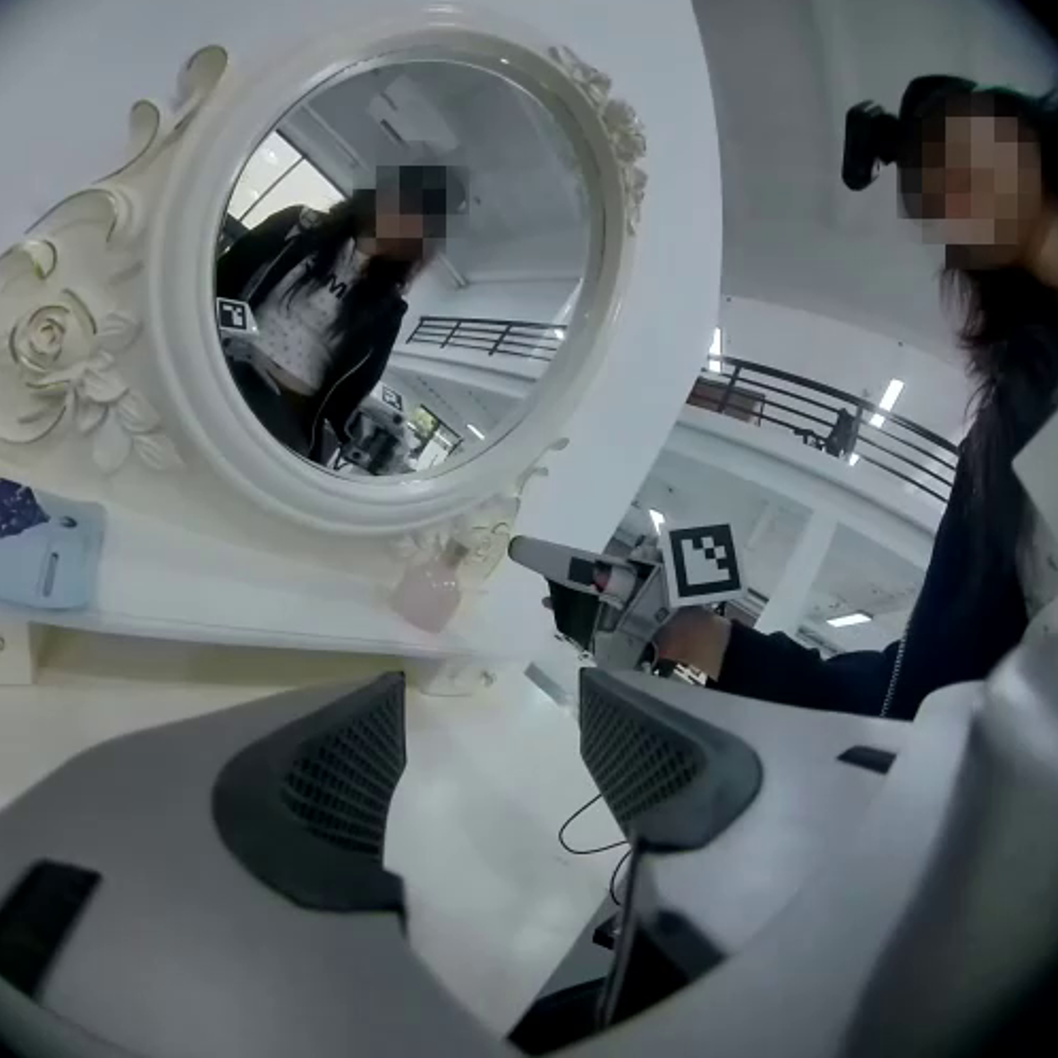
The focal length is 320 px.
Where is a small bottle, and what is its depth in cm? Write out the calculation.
Location: (428, 595)
Edge pixels: (409, 567), (459, 596)
Size in pixels = √((459 − 409)² + (596 − 567)²) = 58 px
True size ≈ 6.8 cm
Distance = focal length × true size ÷ size in pixels = 320 × 6.8 ÷ 58 = 37.5 cm
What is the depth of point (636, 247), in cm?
40.9
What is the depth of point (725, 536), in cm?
21.7
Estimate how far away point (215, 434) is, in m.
0.190
